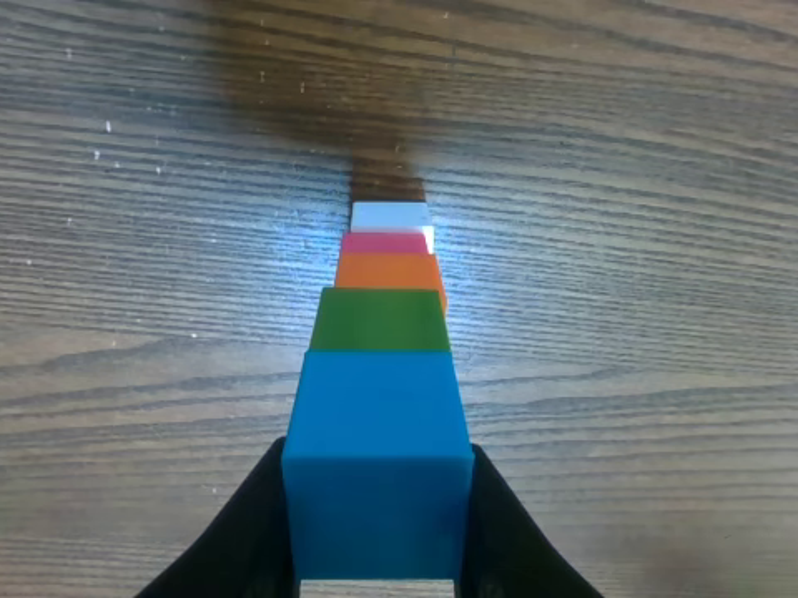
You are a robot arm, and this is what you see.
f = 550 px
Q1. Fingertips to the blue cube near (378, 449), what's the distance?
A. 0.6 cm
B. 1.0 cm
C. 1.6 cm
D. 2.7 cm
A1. D. 2.7 cm

